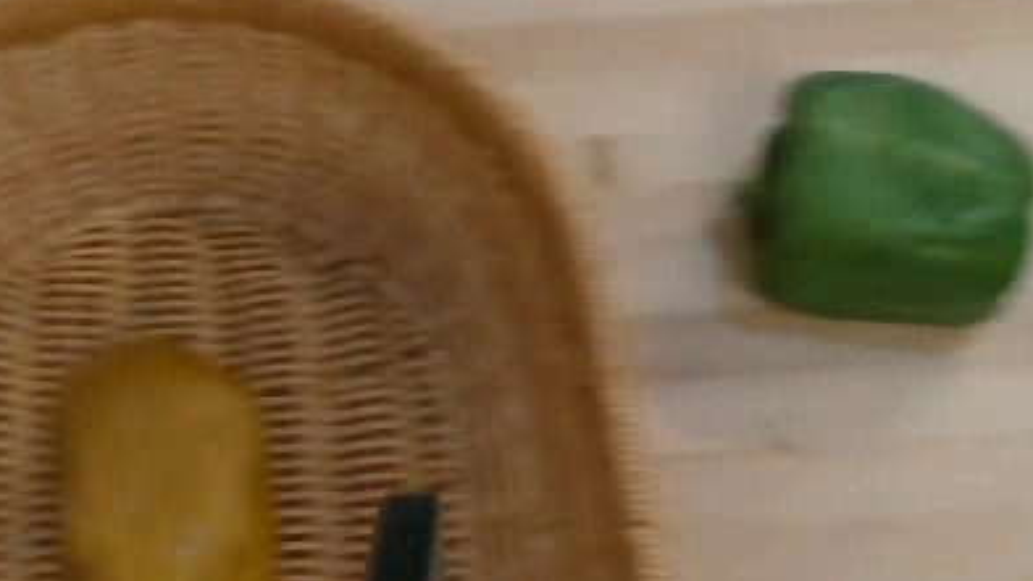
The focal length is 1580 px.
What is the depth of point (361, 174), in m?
0.51
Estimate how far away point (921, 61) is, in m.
0.56
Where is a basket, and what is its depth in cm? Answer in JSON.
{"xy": [558, 287], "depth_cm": 44.6}
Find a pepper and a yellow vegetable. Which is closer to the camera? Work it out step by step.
Pepper: at (887, 195), depth ≈ 45.9 cm
Yellow vegetable: at (164, 500), depth ≈ 41.6 cm
Compare the depths: 41.6 < 45.9
Answer: yellow vegetable
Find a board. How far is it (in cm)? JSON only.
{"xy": [887, 527], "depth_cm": 47.6}
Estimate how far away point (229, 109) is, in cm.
51.2
